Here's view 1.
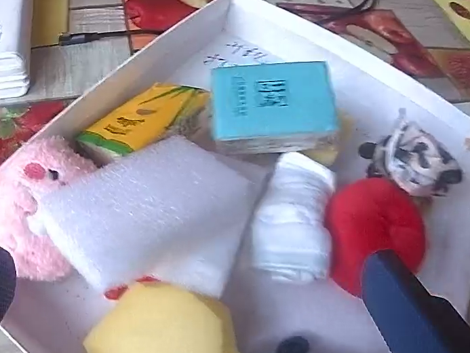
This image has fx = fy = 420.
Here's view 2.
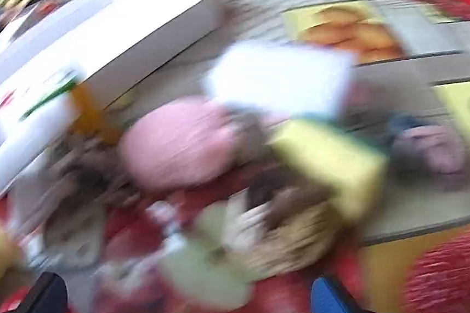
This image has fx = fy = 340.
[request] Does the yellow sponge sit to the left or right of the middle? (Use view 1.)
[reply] Left.
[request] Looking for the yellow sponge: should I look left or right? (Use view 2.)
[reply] Right.
